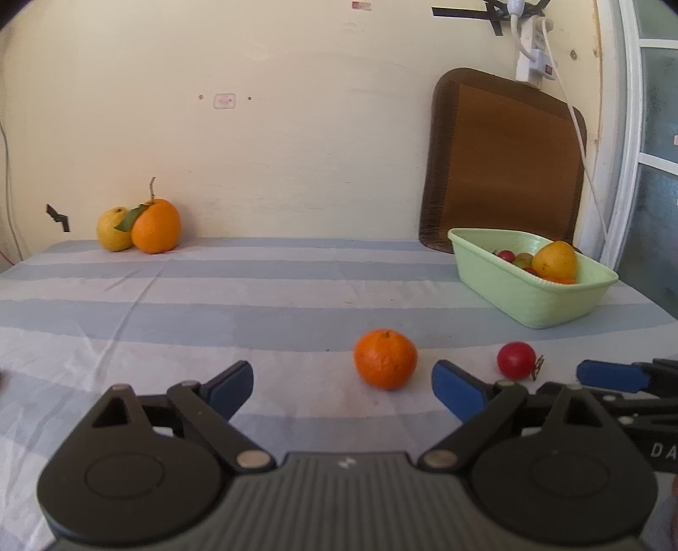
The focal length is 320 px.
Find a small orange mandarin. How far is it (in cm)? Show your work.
Location: (385, 358)
Edges: (355, 345), (413, 373)
Size in the image = sqrt((413 - 355)^2 + (373 - 345)^2) = 64 px
Actual size: about 3.9 cm
Depth = focal length * actual size / size in the image = 320 * 3.9 / 64 = 19.5 cm
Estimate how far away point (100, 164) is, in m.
0.387
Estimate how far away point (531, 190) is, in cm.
50.2
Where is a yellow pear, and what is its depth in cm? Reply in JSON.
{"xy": [110, 230], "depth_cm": 36.1}
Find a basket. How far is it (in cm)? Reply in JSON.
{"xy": [529, 292], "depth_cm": 24.3}
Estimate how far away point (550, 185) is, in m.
0.503
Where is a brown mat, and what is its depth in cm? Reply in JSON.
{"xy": [504, 165], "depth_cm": 47.2}
